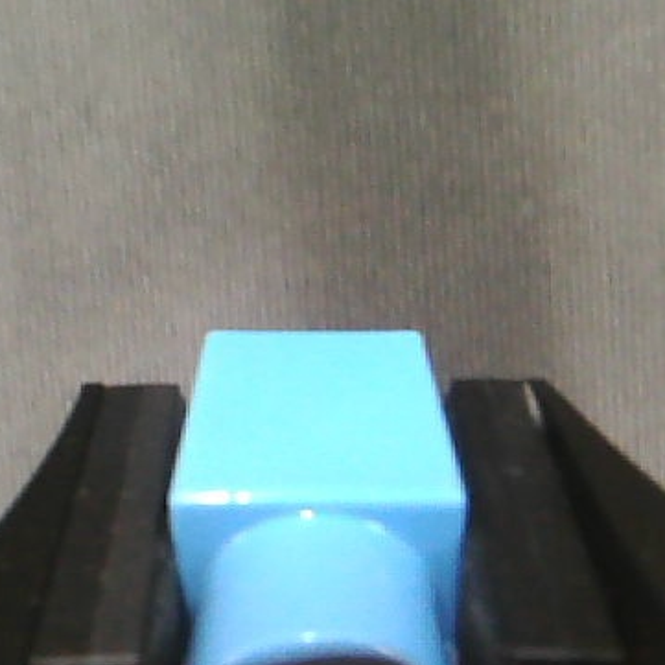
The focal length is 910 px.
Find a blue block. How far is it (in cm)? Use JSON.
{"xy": [317, 501], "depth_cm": 8.3}
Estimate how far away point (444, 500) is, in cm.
8.3
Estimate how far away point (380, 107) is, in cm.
22.0
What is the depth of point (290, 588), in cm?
7.7
